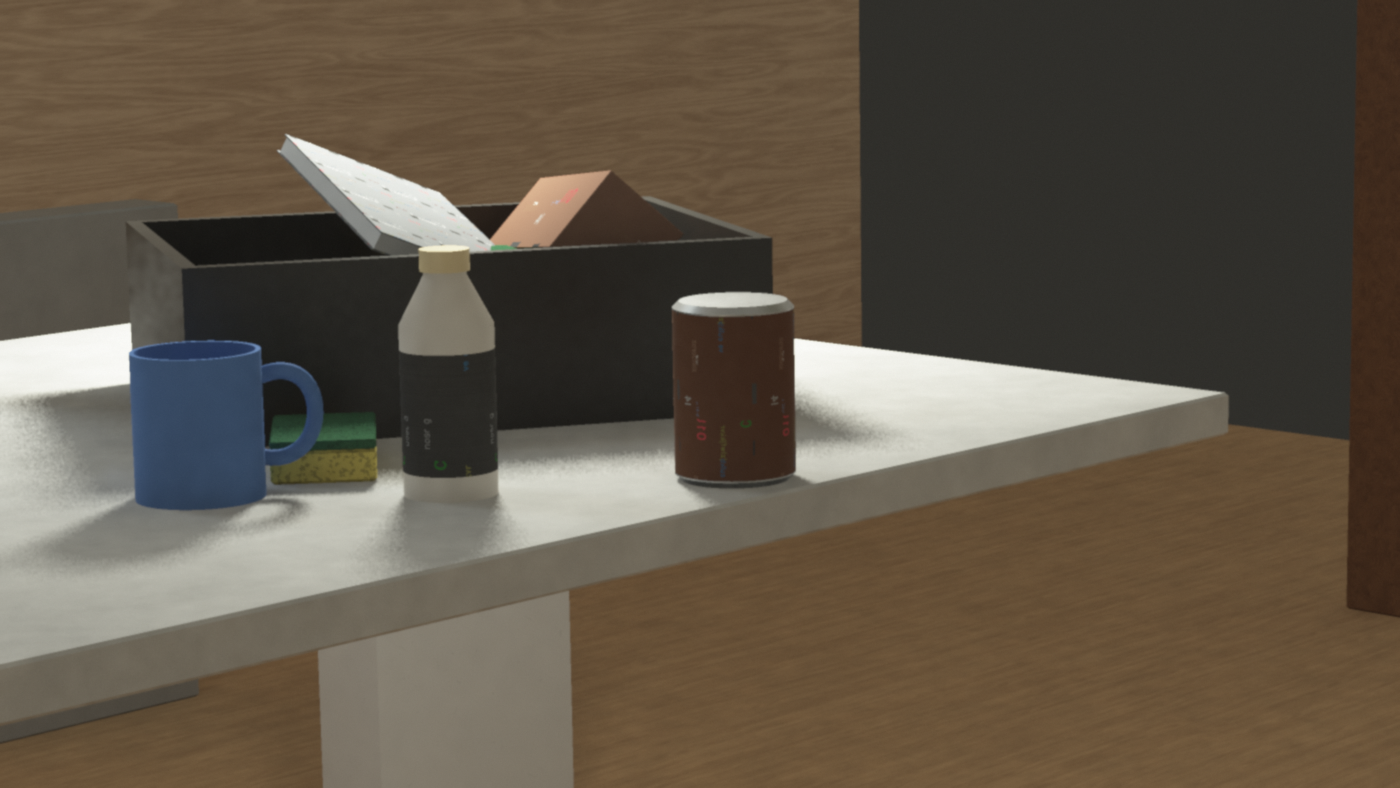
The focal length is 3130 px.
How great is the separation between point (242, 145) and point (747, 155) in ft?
5.063

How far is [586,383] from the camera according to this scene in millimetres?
2105

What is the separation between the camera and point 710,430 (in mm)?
1876

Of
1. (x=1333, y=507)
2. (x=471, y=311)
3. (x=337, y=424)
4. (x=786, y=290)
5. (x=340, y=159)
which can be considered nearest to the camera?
(x=471, y=311)

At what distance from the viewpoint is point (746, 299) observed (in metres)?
1.898

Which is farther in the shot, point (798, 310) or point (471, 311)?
point (798, 310)

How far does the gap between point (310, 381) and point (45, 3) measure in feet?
12.296

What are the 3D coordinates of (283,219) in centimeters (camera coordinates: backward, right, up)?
(-232.0, -30.9, 12.9)

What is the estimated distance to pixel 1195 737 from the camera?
459.4cm

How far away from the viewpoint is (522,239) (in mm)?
2226

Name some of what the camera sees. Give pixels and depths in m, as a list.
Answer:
- can [734, 390]: 1.869 m
- sponge [330, 451]: 1.917 m

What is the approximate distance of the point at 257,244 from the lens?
2.317m

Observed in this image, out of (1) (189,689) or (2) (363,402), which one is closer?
(2) (363,402)

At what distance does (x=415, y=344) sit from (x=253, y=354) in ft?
0.322

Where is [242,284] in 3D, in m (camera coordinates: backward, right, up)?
(-2.026, -0.296, 0.071)

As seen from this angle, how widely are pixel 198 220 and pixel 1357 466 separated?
336.6 cm

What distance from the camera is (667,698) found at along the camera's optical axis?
15.940 ft

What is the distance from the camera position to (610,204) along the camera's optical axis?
7.019ft
